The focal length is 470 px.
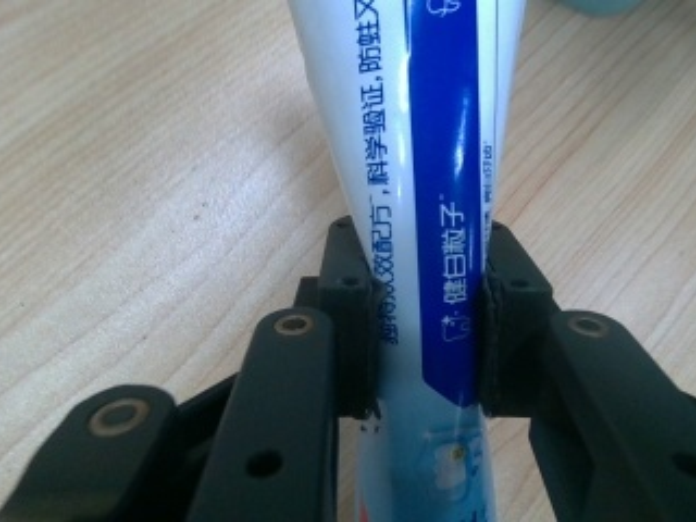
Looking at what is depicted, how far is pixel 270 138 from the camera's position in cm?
15.7

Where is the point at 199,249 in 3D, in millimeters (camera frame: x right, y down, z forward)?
(-46, -4, 152)

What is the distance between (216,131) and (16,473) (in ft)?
0.38

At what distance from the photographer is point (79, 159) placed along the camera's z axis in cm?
15.0

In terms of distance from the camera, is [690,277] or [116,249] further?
[690,277]

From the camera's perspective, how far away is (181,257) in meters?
0.15

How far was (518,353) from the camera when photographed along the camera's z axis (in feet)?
0.26

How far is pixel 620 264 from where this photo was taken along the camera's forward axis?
16.7 cm

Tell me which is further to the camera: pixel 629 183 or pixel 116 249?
pixel 629 183

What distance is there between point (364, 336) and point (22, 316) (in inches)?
4.60

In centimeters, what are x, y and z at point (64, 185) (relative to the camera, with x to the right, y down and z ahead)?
(-8.5, -2.3, 14.9)

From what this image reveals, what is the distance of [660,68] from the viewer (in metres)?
0.18

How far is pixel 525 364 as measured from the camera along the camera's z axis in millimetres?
79

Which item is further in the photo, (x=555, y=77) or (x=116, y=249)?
(x=555, y=77)

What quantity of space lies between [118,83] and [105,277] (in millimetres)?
61

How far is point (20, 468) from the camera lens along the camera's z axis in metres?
0.14

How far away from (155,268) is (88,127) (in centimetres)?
4.8

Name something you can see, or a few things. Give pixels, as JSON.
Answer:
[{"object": "tube", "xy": [436, 205]}]
